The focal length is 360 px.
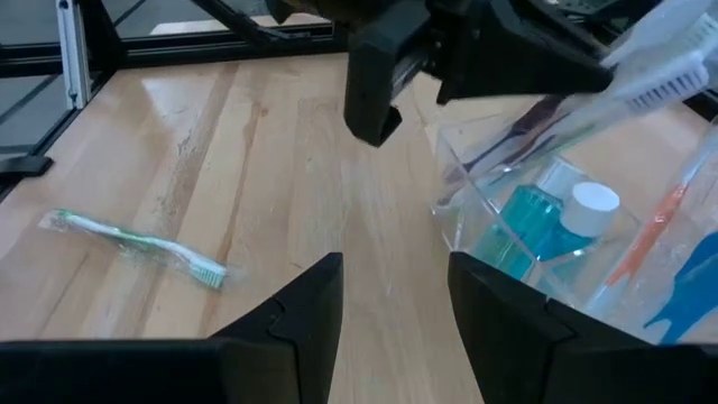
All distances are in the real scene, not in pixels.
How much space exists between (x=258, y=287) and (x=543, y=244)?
0.634 ft

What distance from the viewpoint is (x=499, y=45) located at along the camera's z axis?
0.552 ft

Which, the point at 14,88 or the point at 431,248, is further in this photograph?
the point at 14,88

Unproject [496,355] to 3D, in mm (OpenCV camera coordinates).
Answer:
(29, 32, 77)

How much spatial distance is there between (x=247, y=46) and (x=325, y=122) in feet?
0.725

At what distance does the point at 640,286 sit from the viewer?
0.181 metres

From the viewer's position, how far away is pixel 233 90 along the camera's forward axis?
1.561 ft

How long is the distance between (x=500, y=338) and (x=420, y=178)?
0.272 meters

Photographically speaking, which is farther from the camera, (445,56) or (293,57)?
(293,57)

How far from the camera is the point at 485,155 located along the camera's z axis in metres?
0.253

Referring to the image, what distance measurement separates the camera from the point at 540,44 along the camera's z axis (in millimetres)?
165

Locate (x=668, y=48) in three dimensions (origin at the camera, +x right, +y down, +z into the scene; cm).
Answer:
(13.9, -7.0, 16.2)

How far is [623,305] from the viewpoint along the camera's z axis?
184 mm

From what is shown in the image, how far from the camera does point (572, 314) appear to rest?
0.067 meters

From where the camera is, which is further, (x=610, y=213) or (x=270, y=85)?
(x=270, y=85)

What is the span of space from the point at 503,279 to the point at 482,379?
24mm

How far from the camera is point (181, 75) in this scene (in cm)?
51.3

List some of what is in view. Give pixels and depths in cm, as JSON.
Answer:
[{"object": "teal bottle", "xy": [527, 219], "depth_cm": 22.0}, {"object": "wrapped toothbrush", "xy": [656, 76], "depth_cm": 16.0}]
